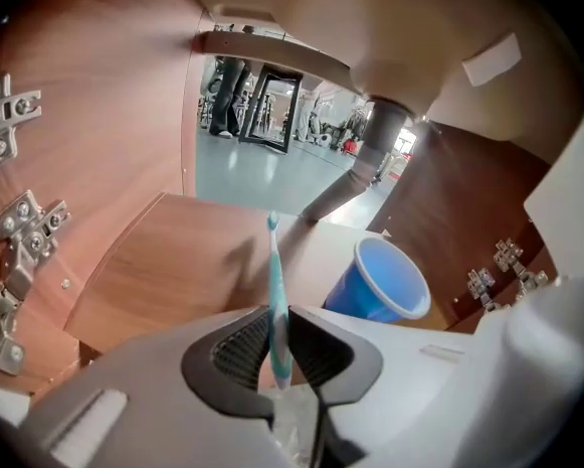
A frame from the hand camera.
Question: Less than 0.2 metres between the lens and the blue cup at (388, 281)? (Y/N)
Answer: Y

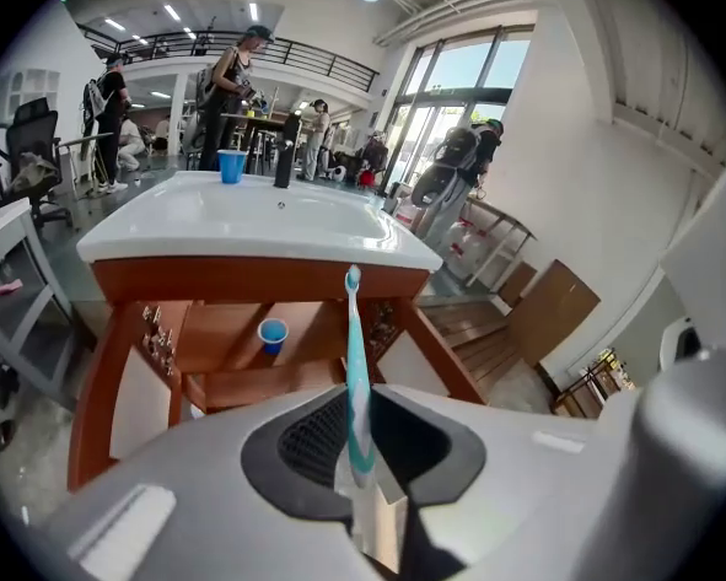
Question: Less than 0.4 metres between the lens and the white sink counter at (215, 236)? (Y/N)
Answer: Y

